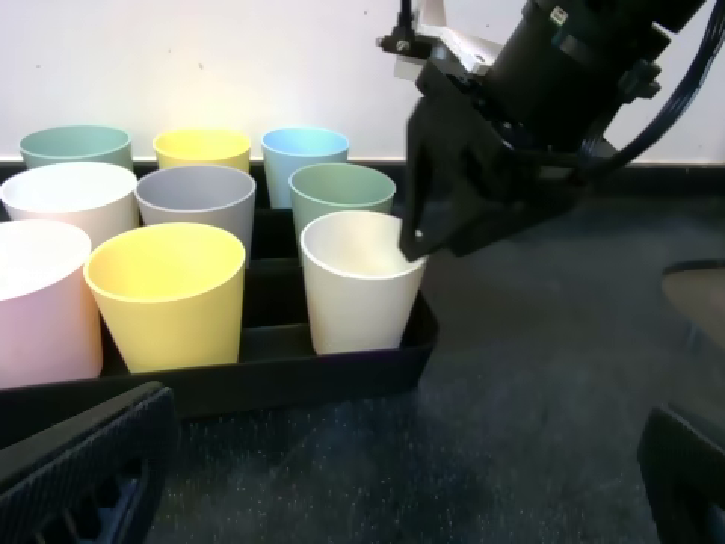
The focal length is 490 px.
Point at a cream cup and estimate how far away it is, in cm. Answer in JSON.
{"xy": [357, 295], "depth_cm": 26.3}
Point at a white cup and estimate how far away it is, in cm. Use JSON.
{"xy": [67, 197], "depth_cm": 32.4}
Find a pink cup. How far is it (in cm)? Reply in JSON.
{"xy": [9, 302], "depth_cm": 21.2}
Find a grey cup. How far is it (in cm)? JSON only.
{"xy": [195, 197], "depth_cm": 34.7}
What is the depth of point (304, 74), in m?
0.452
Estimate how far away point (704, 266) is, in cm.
51.2
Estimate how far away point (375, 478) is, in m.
0.257
